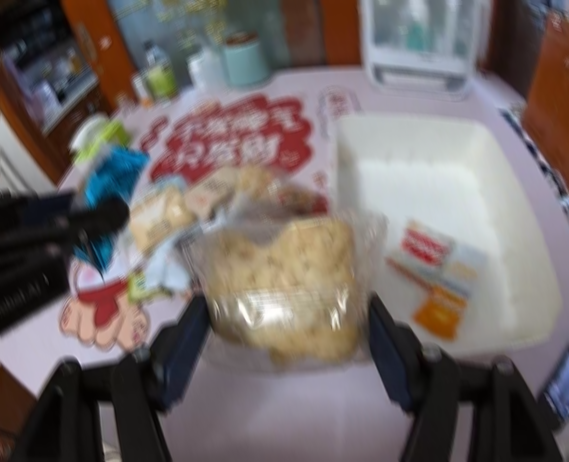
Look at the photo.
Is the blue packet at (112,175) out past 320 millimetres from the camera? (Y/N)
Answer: N
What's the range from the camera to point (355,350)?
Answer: 98 millimetres
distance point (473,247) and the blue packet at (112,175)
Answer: 392 millimetres
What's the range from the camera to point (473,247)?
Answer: 300 millimetres
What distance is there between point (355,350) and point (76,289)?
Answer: 474 millimetres
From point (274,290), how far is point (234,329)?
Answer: 23 millimetres
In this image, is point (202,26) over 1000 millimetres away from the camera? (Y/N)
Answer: N
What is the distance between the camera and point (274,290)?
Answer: 99 millimetres
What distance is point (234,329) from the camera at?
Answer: 101 millimetres
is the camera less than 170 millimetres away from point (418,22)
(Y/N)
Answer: N
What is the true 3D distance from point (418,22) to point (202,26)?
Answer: 574 millimetres
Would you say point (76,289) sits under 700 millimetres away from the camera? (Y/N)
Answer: Y
